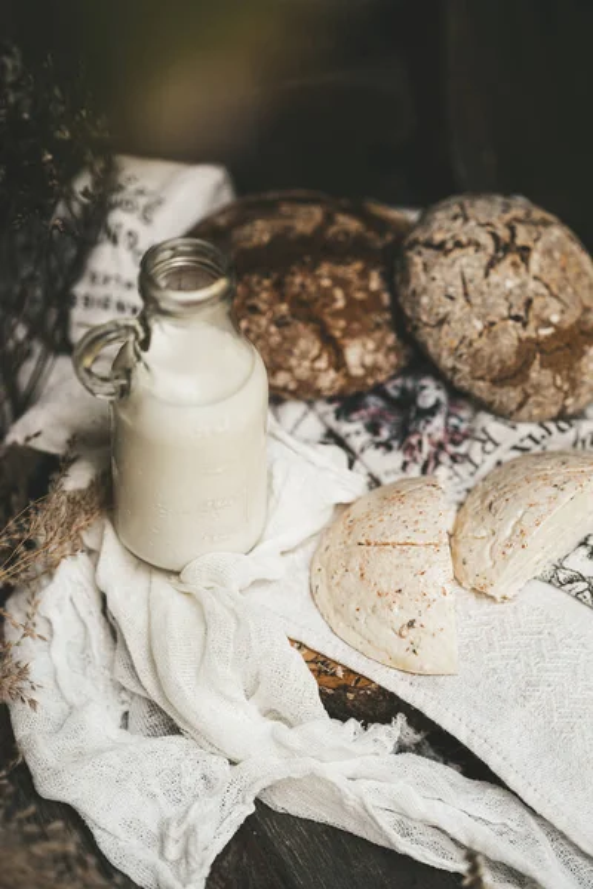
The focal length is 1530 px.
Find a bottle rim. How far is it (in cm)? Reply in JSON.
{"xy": [183, 265], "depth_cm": 77.1}
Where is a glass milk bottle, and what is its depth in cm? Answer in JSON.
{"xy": [184, 411], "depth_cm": 76.0}
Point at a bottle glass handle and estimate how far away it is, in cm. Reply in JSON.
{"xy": [94, 351], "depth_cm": 76.4}
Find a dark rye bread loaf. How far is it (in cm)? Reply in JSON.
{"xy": [315, 288], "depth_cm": 98.1}
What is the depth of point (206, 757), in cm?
82.1
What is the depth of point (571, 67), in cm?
117.6
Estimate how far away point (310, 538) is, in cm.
89.8
